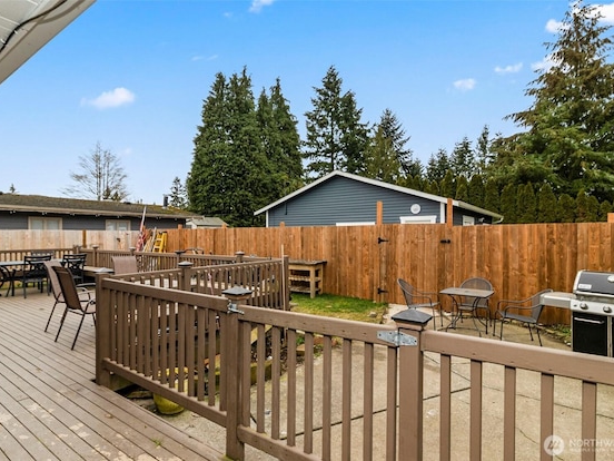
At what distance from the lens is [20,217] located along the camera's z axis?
12.6 metres

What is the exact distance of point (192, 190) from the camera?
2544 centimetres

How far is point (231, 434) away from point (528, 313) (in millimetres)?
5741

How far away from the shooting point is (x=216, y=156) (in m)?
24.5

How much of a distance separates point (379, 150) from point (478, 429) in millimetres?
26900

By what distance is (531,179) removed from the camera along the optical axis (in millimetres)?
16705

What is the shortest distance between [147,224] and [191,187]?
9676 millimetres

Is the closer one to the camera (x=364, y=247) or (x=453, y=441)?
(x=453, y=441)

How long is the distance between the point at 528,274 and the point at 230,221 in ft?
70.3

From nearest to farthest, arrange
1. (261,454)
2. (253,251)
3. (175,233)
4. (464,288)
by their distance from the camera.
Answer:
1. (261,454)
2. (464,288)
3. (253,251)
4. (175,233)

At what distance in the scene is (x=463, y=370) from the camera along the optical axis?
4.09 meters

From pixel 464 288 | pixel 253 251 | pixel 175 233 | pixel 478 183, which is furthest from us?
pixel 478 183

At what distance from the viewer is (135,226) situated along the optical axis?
15885 mm

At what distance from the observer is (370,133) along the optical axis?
28.7m

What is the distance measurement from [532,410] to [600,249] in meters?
3.45

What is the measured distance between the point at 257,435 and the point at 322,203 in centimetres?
1193

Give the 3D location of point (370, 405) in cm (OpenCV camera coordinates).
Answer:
(30, 82, 167)

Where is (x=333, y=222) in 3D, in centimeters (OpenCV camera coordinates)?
(97, -33, 1350)

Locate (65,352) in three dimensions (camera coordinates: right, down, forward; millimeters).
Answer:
(-2882, 1447, 4026)

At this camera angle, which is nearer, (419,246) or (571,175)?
(419,246)

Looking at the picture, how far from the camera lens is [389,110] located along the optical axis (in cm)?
3401

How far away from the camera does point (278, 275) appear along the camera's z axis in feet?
20.6
